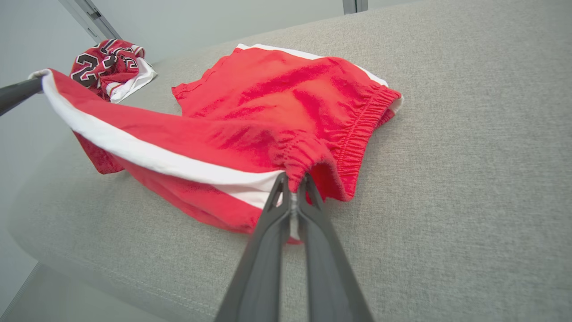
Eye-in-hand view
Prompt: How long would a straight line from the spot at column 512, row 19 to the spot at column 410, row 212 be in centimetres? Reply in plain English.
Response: Just about 28.3 centimeters.

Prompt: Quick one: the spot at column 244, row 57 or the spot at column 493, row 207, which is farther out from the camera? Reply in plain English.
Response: It's the spot at column 244, row 57.

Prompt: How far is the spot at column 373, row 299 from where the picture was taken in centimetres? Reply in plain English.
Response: Approximately 14.7 centimeters.

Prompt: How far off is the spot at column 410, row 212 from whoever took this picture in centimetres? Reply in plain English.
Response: Depth: 15.9 centimeters.

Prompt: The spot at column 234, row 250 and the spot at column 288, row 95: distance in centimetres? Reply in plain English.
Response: Close to 16.9 centimeters.

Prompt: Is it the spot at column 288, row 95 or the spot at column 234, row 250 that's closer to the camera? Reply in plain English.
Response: The spot at column 234, row 250, I think.

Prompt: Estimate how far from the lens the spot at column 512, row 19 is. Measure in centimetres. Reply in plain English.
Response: About 24.0 centimeters.

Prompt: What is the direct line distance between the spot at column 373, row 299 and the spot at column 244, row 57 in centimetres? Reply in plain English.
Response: Estimated: 34.4 centimeters.

